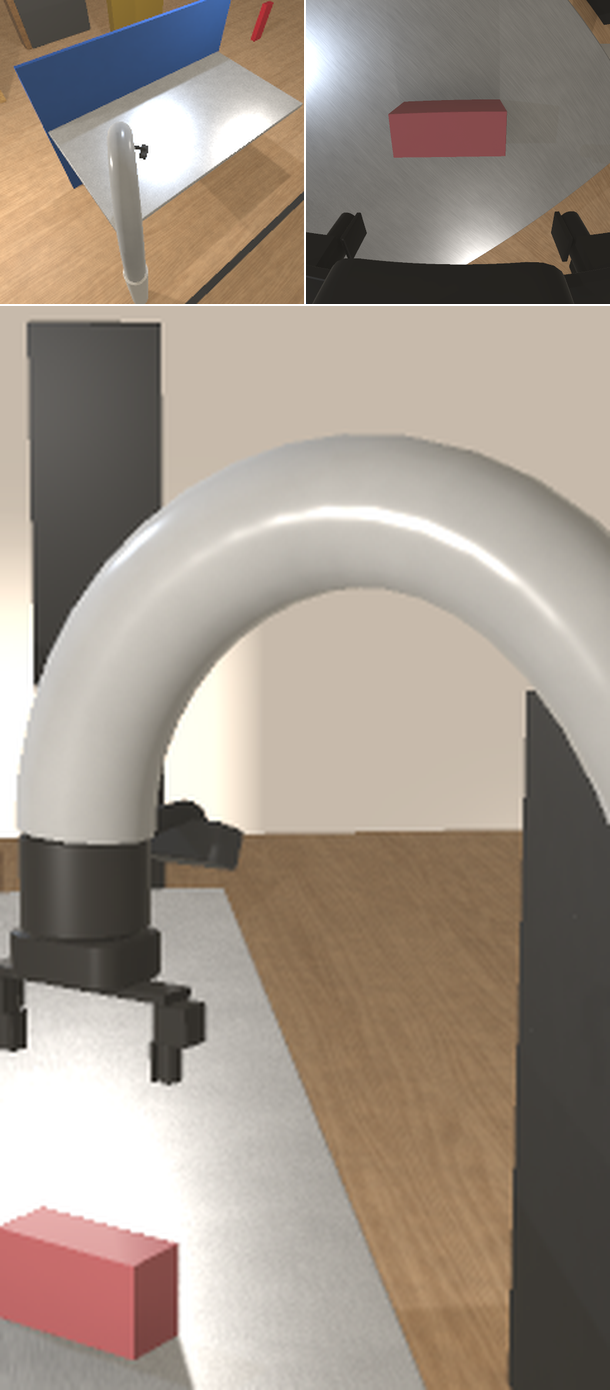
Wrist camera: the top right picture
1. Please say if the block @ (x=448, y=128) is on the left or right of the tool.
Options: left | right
left
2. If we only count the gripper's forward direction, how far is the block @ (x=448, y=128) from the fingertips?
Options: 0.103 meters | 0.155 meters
0.103 meters
